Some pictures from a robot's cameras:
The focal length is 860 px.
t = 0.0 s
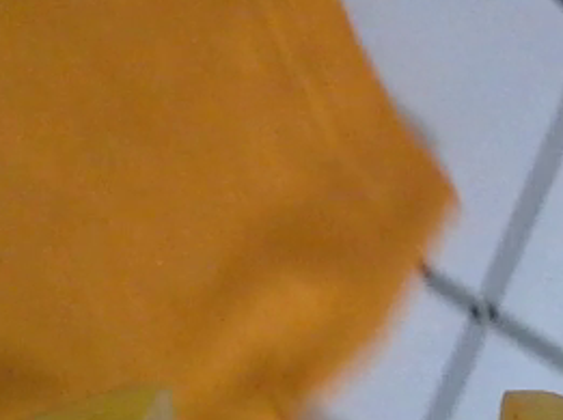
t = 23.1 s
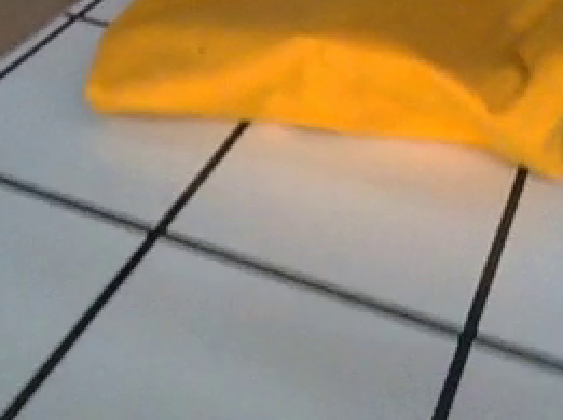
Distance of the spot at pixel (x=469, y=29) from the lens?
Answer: 29.1 centimeters
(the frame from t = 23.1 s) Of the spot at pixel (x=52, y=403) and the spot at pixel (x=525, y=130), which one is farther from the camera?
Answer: the spot at pixel (x=525, y=130)
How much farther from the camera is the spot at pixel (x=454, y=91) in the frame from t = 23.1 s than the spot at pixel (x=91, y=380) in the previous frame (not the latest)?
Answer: 6.8 centimeters
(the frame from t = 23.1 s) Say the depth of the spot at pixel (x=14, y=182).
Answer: 29.0 centimeters
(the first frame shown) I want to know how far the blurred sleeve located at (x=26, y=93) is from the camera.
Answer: 18.2 centimeters
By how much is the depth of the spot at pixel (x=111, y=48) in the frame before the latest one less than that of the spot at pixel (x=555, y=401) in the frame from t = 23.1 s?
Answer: 3.6 centimeters
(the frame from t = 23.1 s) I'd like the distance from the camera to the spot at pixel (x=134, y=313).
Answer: 24.8 centimeters
